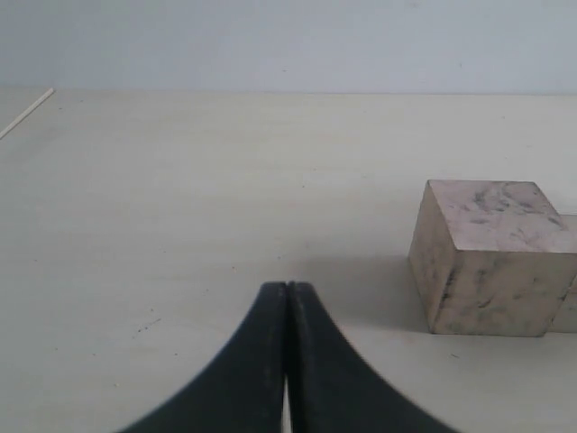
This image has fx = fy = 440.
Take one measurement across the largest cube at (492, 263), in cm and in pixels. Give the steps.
Physical size ≈ 10.5 cm
Edges: (492, 335), (494, 182)
Size in pixels = √((494 − 492)² + (335 − 182)²) = 153 px
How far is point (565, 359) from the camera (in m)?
0.290
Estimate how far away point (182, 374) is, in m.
0.289
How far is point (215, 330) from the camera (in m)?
0.317
